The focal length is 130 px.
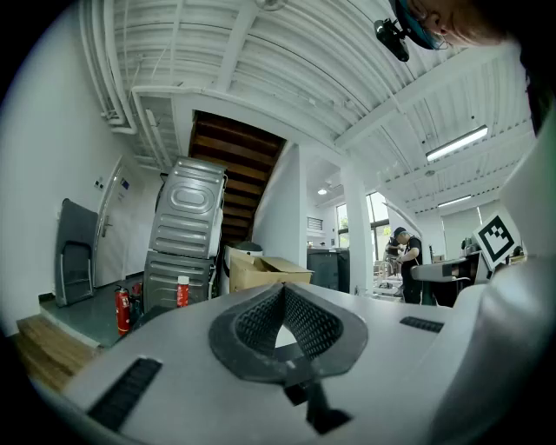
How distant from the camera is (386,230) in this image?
14.458 ft

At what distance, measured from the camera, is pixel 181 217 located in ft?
2.850

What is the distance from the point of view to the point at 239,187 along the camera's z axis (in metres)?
2.032

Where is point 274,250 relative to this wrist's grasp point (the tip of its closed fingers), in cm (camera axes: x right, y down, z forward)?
(-8.7, 35.4, 163.4)

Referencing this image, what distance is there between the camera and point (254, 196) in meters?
2.312

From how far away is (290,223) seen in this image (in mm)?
1491

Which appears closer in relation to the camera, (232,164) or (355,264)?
(355,264)

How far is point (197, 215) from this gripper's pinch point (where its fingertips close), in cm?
106.1

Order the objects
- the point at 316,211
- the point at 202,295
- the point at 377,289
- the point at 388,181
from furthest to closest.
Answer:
1. the point at 316,211
2. the point at 388,181
3. the point at 377,289
4. the point at 202,295

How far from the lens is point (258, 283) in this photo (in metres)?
0.801

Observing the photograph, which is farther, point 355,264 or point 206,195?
point 355,264

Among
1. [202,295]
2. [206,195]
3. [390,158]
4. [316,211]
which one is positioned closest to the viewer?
[202,295]

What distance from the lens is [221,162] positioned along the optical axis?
1731 millimetres

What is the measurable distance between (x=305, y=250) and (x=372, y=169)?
239.0cm

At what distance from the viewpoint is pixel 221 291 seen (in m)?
1.437

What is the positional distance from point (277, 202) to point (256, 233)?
940 mm

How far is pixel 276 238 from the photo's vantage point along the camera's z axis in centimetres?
173.5

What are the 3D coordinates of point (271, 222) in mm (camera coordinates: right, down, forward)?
(-130, 34, 1996)

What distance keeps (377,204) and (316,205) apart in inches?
104.61

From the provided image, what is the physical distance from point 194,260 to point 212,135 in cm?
156.7

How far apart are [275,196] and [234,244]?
940 mm

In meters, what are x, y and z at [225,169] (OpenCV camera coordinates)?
(-0.505, -0.472, 1.122)

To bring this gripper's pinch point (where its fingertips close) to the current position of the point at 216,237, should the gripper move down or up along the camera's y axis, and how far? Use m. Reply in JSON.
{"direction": "down", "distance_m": 0.091}

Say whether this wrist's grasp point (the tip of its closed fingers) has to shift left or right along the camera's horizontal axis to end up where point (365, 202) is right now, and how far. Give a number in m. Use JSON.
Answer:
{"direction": "right", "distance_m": 1.215}

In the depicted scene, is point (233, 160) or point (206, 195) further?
point (233, 160)

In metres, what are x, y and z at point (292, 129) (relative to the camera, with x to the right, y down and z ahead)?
(0.149, -1.096, 1.395)

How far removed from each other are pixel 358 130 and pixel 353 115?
0.716ft
